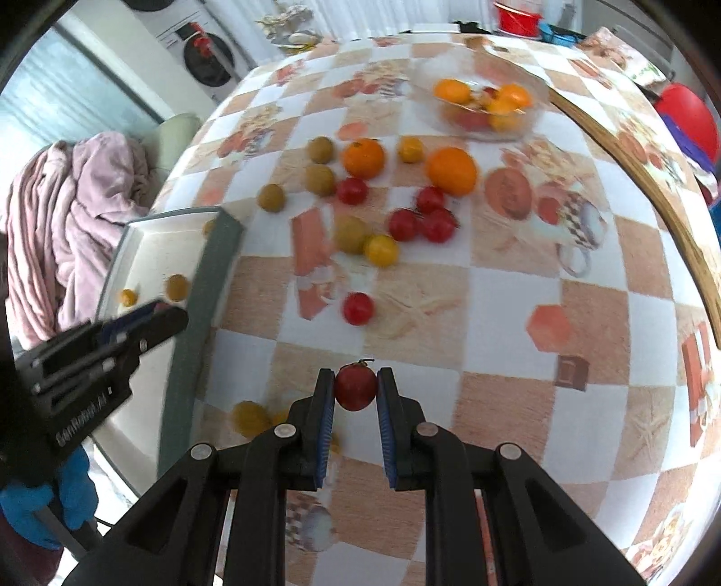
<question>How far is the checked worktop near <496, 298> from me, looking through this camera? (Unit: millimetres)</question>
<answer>157 millimetres or so.</answer>
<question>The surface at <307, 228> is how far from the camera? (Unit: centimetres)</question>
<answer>Looks like 21.8 centimetres.</answer>
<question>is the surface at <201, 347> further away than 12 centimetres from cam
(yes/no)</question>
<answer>Yes</answer>
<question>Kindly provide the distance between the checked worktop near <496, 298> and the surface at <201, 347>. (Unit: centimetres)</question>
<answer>22.9 centimetres</answer>
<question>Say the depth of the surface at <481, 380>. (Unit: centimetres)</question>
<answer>I'd say 14.7 centimetres.</answer>
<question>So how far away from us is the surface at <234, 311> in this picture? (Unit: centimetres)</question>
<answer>It's roughly 21.8 centimetres from the lens.</answer>
